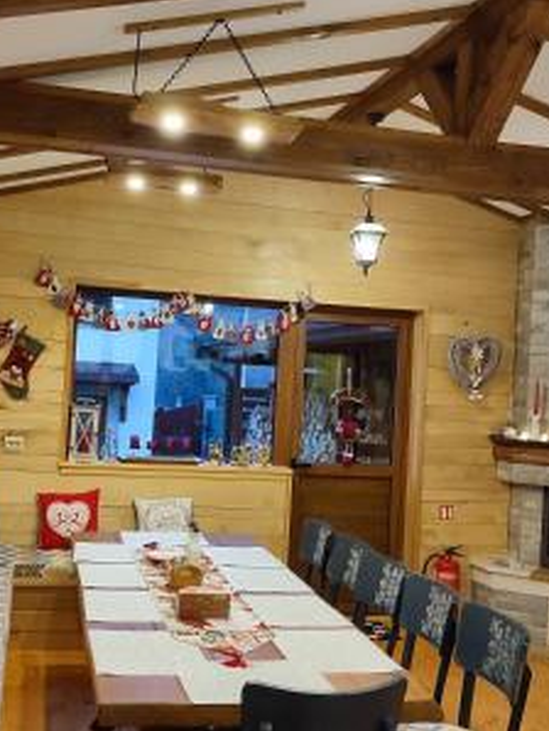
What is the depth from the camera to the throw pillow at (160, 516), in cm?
534.4
